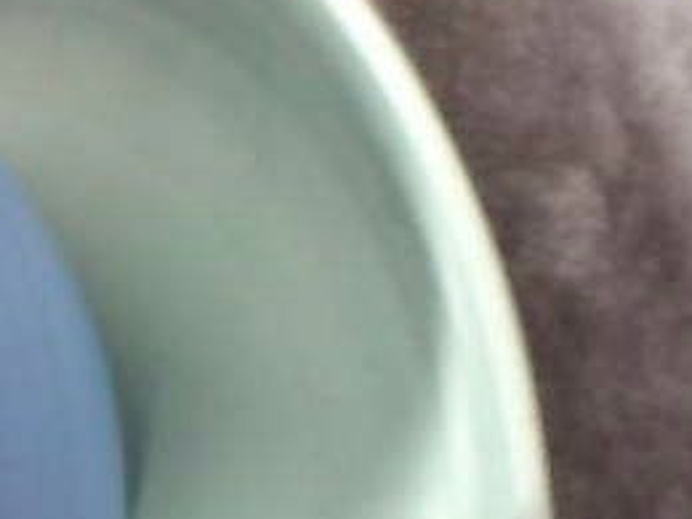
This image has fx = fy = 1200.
Estimate the camera's range to pixel [397, 387]. -> Around 143 millimetres
How far is pixel [179, 421] from where the picture was taken? -> Around 159 millimetres
Has pixel [150, 334] got more than 100 millimetres of space between it and the camera? -> Yes
Calculate the distance from pixel [397, 387] to pixel [179, 421]. -> Around 32 millimetres
Along the viewing direction, how far away is pixel [624, 115]? -> Around 137 millimetres
Would pixel [357, 461] be more than 300 millimetres from the camera in this shot? -> No
quick q: pixel [137, 344] under 100 millimetres from the cam? -> No
